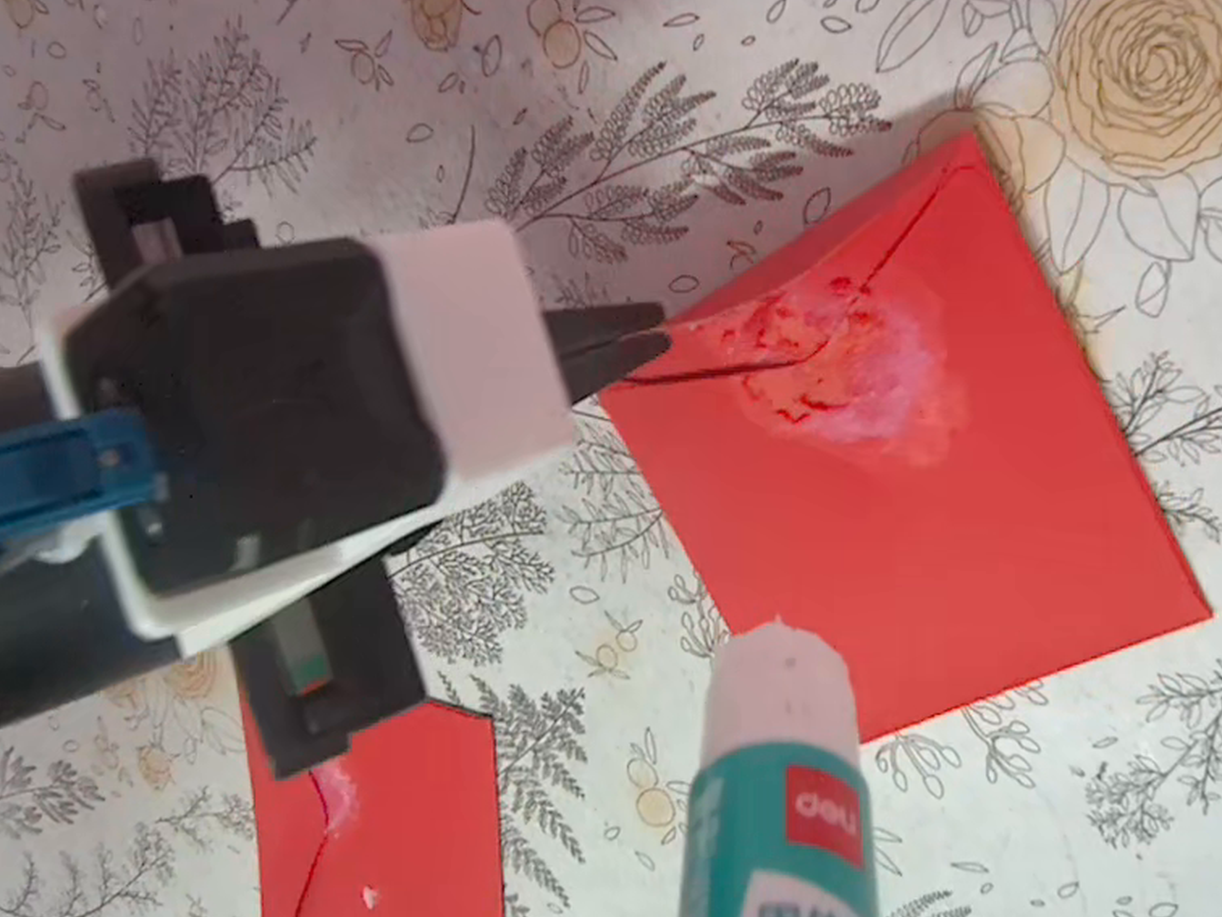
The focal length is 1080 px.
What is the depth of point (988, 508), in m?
0.241
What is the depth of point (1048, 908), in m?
0.260
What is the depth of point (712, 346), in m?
0.261
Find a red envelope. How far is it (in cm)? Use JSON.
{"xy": [872, 434], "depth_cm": 24.9}
